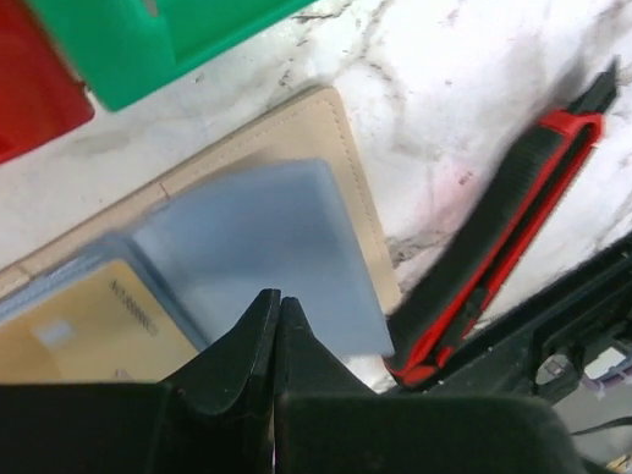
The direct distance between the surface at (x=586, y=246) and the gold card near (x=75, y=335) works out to 10.6 in.
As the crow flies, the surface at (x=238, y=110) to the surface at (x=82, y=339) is 3.2 in.
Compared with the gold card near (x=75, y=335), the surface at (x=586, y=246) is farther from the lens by 5.7 in.
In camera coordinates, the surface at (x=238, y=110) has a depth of 5.4 in.
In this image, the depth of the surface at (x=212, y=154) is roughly 5.4 in.
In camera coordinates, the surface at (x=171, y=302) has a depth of 5.9 in.
